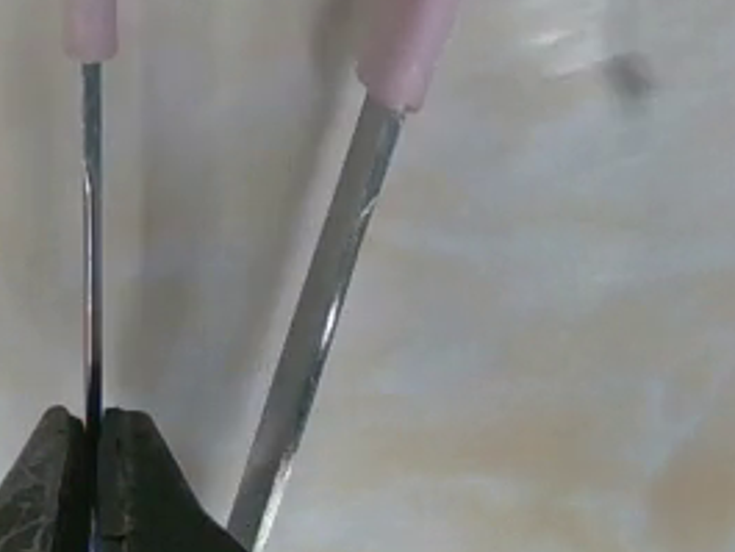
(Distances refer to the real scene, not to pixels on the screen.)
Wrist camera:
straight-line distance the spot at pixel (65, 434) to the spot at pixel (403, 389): 2.0 inches
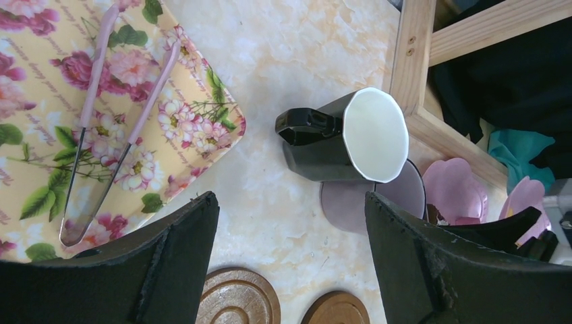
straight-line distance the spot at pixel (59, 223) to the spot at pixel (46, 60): 4.7 inches
